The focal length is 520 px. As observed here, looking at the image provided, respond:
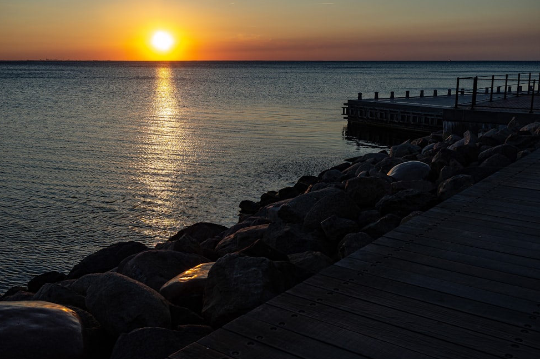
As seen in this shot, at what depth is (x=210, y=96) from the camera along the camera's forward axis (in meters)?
51.9

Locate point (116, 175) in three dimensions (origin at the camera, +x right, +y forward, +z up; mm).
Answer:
(-4735, 16090, 129)

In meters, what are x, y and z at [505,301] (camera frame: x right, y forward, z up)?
(1.40, 3.10, -0.73)

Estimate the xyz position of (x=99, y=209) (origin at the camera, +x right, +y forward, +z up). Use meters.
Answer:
(-4.11, 12.54, -0.71)

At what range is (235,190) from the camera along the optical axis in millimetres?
14316

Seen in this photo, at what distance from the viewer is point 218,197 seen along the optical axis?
44.8 feet

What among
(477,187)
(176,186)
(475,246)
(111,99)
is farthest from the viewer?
(111,99)

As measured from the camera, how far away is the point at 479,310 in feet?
9.71

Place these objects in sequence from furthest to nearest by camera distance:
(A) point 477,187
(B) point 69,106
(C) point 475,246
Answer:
(B) point 69,106, (A) point 477,187, (C) point 475,246

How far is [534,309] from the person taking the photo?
2.99 metres

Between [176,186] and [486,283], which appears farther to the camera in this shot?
[176,186]

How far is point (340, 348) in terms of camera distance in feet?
8.25

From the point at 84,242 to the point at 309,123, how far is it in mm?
20230

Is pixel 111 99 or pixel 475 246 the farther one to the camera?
pixel 111 99

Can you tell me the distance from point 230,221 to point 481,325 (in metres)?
9.13

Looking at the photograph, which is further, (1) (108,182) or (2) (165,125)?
(2) (165,125)

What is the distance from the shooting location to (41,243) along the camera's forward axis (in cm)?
1036

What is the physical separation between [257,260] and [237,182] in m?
11.3

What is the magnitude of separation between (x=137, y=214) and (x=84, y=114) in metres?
24.6

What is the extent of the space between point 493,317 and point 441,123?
2221 cm

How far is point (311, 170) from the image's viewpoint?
17.0 metres

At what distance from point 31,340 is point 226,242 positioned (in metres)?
3.86

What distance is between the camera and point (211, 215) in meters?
12.1
